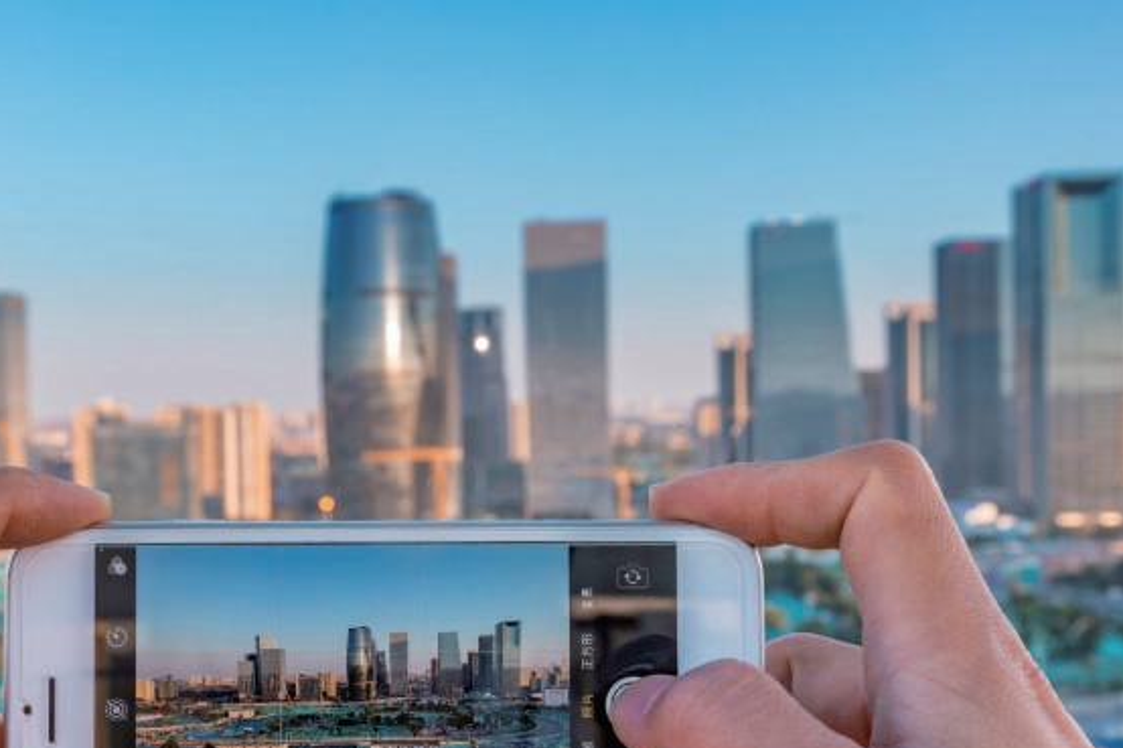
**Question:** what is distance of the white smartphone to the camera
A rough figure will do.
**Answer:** Maybe 293 millimetres.

